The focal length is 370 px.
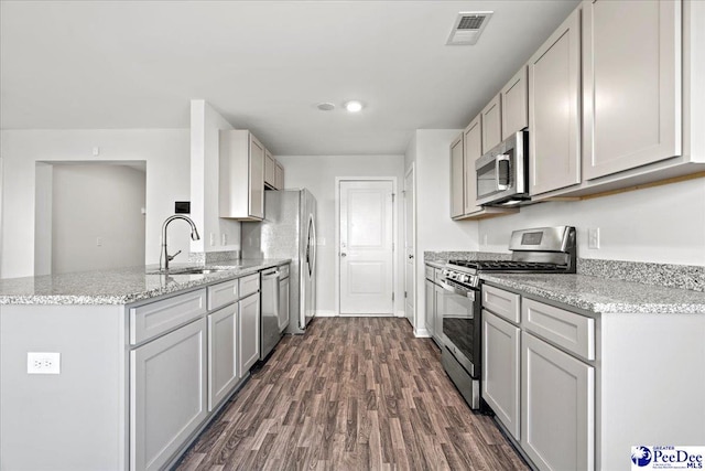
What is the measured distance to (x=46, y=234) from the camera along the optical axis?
437 centimetres

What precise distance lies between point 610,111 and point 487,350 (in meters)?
1.38

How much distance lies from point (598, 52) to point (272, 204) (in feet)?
11.2

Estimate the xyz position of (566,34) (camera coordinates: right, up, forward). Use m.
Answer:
(1.06, 0.99, 1.85)

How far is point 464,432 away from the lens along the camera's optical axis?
2.07 metres

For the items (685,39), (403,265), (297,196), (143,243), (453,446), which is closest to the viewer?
(685,39)

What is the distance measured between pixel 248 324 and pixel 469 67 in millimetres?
2508

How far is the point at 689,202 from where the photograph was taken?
152 cm

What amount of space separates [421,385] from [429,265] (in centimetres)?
138

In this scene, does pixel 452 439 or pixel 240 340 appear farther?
pixel 240 340

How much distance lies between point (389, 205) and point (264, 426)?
370 cm

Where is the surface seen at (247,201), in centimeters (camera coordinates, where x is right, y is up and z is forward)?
(-103, 34, 368)

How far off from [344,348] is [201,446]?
76.8 inches

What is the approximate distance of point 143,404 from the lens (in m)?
1.46

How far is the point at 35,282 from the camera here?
5.56 feet

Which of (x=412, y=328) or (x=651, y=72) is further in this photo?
(x=412, y=328)

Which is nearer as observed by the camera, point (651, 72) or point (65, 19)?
point (651, 72)

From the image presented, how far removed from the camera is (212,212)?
3479 millimetres

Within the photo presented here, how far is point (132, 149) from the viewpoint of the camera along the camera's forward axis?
422cm

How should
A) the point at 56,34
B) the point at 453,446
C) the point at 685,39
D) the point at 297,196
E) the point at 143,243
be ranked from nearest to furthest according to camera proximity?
the point at 685,39
the point at 453,446
the point at 56,34
the point at 297,196
the point at 143,243

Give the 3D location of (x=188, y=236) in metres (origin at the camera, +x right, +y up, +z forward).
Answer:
(-1.83, -0.01, 4.19)

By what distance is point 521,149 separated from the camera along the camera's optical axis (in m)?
2.34

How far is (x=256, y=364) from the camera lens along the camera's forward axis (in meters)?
3.20
